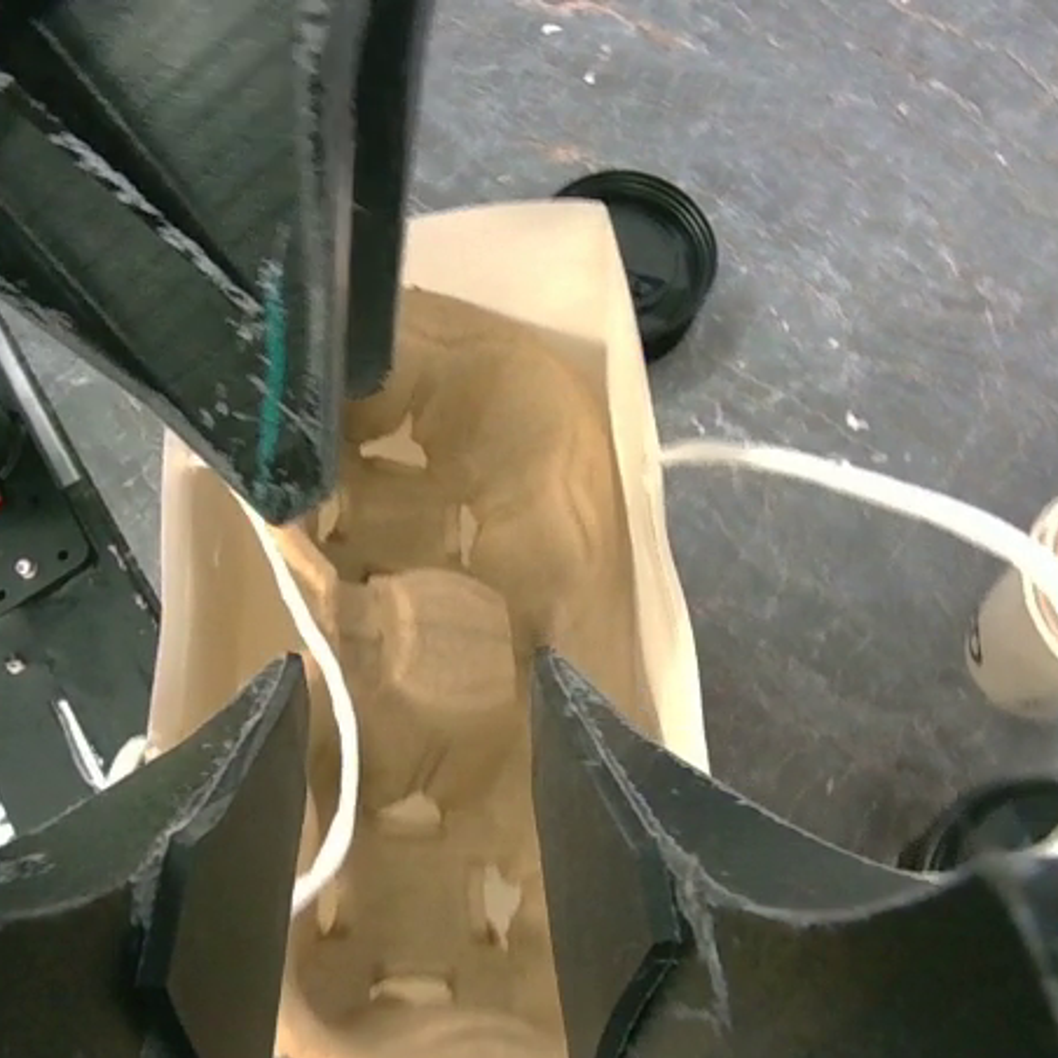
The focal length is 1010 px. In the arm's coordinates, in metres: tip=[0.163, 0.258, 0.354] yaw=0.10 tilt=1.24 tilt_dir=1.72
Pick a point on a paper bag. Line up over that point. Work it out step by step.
Paper bag: at (478, 478)
Where the gripper would land: (498, 789)
Offset right in the image ≈ -0.005 m
Offset up in the image ≈ 0.099 m
Image right, in the arm's axes = (cos(yaw), sin(yaw)) = (cos(0.10), sin(0.10)) = (0.995, 0.100)
Image up, in the arm's axes = (-sin(yaw), cos(yaw)) = (-0.100, 0.995)
Move = offset right × image right + offset up × image up = -0.005 × (0.995, 0.100) + 0.099 × (-0.100, 0.995) = (-0.015, 0.098) m
New position = tip + move = (0.163, 0.258) + (-0.015, 0.098) = (0.148, 0.356) m
Distance to move = √((-0.015)² + 0.098²) = 0.099 m
Lined up before the move (within 0.02 m)? 0.099 ≥ 0.02, so no
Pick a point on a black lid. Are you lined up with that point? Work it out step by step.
Black lid: at (663, 232)
Where the gripper would land: (498, 789)
Offset right in the image ≈ 0.076 m
Offset up in the image ≈ 0.300 m
Image right, in the arm's axes = (cos(yaw), sin(yaw)) = (cos(0.10), sin(0.10)) = (0.995, 0.100)
Image up, in the arm's axes = (-sin(yaw), cos(yaw)) = (-0.100, 0.995)
Move = offset right × image right + offset up × image up = 0.076 × (0.995, 0.100) + 0.300 × (-0.100, 0.995) = (0.046, 0.306) m
New position = tip + move = (0.163, 0.258) + (0.046, 0.306) = (0.209, 0.564) m
Distance to move = √(0.046² + 0.306²) = 0.309 m
Lined up (within 0.02 m)? 0.309 ≥ 0.02, so no
